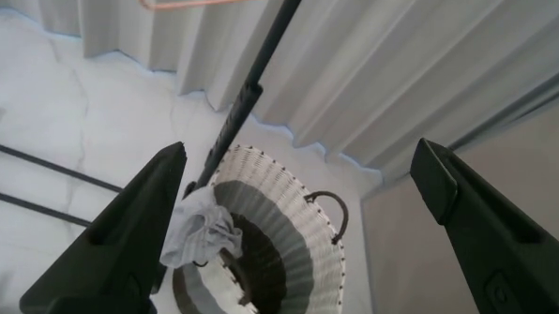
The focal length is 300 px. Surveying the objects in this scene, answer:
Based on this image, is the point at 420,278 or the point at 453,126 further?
the point at 453,126

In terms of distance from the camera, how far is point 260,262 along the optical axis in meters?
1.01

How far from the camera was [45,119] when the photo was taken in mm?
1046

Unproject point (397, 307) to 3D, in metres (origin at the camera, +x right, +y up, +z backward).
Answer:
(0.449, -0.577, -1.146)

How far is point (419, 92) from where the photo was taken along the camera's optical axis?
1250 mm

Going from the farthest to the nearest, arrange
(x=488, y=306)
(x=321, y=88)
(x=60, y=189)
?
(x=321, y=88) → (x=60, y=189) → (x=488, y=306)

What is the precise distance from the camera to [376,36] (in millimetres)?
1077

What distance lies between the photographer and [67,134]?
1055 millimetres

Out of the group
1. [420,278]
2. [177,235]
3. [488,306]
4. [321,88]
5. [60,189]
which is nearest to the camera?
[488,306]

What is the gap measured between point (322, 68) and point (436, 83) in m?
0.46

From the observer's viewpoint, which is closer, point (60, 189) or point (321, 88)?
point (60, 189)

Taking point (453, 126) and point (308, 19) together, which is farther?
point (453, 126)

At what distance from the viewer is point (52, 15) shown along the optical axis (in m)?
1.16

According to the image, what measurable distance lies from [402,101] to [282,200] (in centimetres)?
74.0

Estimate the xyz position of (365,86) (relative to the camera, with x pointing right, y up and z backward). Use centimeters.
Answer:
(35.3, 29.2, -124.9)

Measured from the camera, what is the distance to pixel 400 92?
1.23 metres

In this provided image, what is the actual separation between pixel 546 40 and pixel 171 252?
4.491 feet

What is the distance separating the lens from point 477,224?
13.1 centimetres

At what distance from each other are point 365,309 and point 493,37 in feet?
3.70

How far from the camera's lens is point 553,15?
97.0 centimetres

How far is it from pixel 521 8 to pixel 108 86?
152.4cm

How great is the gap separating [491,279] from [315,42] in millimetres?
1118

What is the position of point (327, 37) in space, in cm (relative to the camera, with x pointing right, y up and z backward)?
(17.7, 44.4, -111.3)
